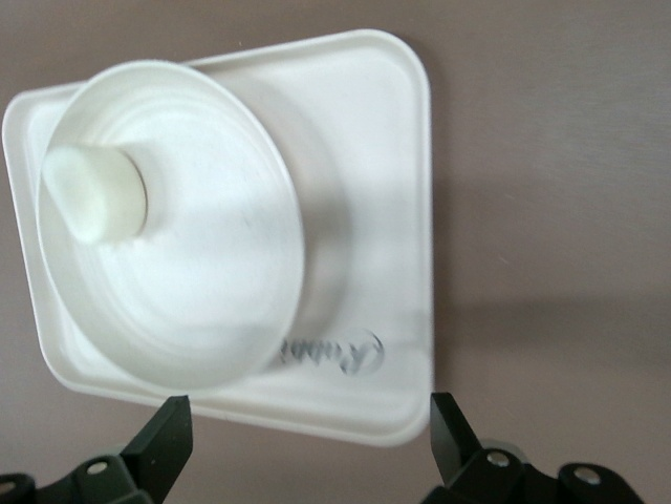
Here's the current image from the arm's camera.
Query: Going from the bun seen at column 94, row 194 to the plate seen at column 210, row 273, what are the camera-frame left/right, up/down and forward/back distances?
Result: Right: 6.1 cm / down: 4.7 cm / forward: 2.4 cm.
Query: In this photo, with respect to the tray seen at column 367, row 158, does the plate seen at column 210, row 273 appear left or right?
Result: Left.
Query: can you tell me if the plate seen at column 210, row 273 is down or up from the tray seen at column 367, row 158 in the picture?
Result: Down.
